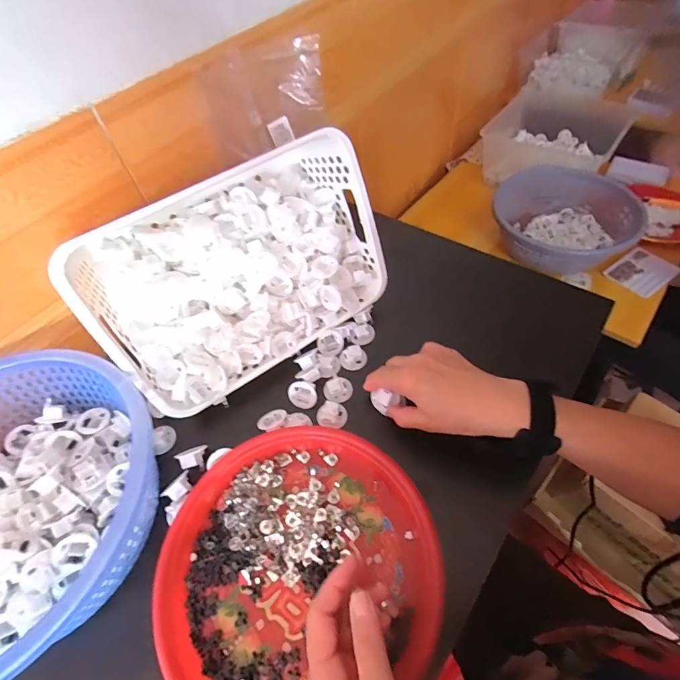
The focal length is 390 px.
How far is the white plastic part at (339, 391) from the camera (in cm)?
45.4
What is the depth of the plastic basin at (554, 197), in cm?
89.8
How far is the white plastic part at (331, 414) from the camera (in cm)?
43.1
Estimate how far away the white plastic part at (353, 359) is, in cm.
47.9
